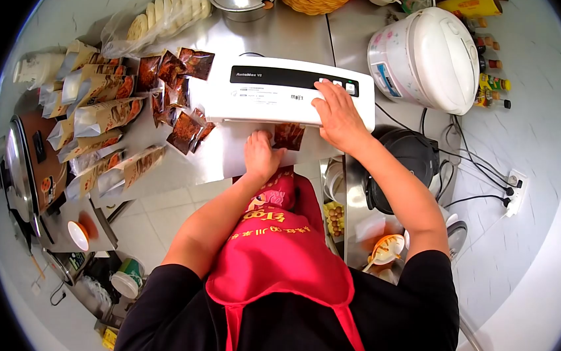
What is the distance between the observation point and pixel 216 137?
0.544 m

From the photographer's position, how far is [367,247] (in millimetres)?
752

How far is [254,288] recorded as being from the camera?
0.723 ft

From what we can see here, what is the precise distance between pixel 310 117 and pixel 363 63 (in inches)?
11.24

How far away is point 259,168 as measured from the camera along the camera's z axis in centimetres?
48.2

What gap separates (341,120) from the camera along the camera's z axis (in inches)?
14.21

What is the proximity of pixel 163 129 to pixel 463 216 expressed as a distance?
1.270 metres

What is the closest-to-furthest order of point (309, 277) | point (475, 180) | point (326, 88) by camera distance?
1. point (309, 277)
2. point (326, 88)
3. point (475, 180)

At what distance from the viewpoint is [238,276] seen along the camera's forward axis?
254 mm

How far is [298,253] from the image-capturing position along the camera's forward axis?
0.994 feet

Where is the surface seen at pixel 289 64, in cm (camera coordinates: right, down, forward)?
(1.6, -24.4, 39.9)

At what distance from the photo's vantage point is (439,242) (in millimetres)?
258

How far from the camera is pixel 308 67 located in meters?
0.406

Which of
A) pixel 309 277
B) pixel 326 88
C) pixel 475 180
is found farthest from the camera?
pixel 475 180

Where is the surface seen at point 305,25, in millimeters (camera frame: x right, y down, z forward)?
(69, -458, 493)

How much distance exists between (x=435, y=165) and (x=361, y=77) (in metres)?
0.420

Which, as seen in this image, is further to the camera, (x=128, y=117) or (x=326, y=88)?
(x=128, y=117)

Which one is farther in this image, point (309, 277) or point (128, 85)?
point (128, 85)

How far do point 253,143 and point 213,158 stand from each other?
139mm

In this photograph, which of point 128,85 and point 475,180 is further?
point 475,180

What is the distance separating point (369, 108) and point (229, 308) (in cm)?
46.6

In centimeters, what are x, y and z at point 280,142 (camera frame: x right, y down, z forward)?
(0.1, -8.9, 54.0)

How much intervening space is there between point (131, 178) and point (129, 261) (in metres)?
1.807
